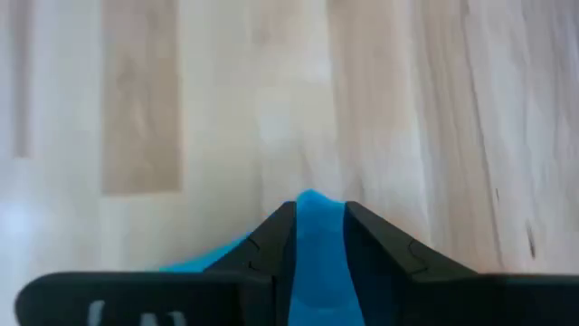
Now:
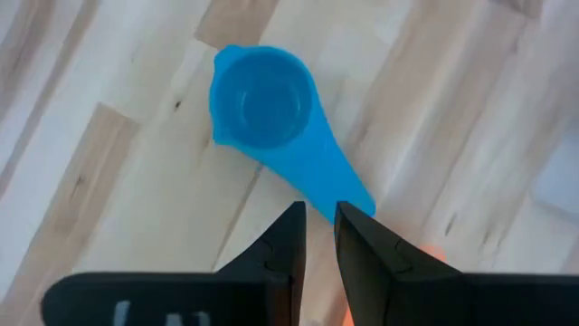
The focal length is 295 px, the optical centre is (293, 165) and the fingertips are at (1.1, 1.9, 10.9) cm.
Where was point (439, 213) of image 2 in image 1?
[508, 233]
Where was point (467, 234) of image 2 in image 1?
[563, 248]
